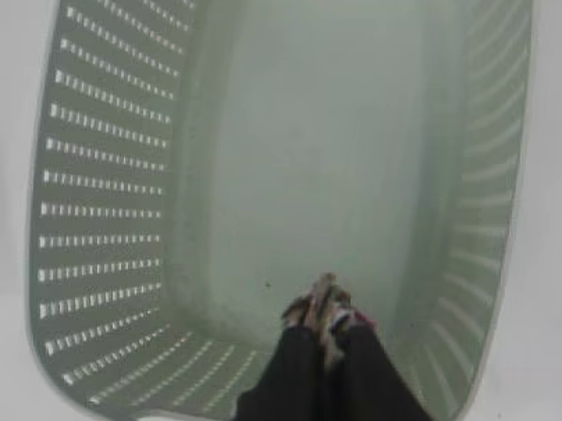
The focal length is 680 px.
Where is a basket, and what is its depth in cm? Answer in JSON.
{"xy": [287, 81], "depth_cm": 31.0}
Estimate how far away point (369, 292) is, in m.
0.299
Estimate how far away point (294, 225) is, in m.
0.305
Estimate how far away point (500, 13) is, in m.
0.256
